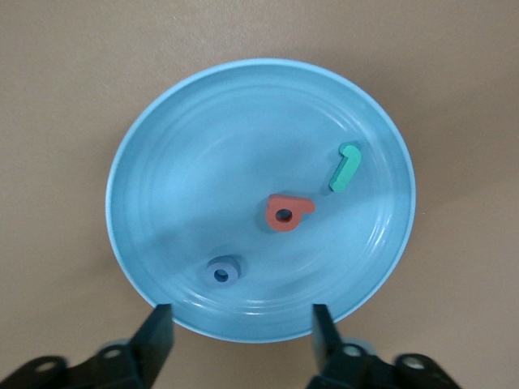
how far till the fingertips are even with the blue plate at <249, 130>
4.4 centimetres from the fingertips.
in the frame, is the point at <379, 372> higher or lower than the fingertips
The point at <379, 372> is lower in the frame.
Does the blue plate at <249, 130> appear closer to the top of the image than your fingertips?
Yes.
